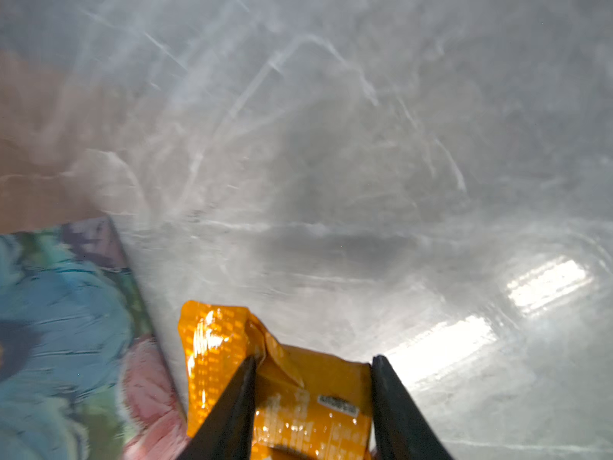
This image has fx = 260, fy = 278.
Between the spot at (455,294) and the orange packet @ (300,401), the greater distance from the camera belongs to the spot at (455,294).
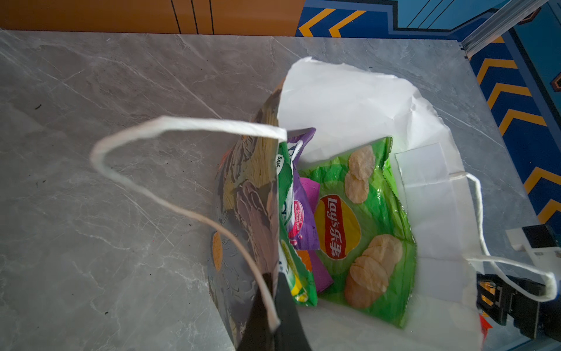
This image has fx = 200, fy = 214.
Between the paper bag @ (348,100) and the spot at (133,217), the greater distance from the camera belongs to the spot at (133,217).
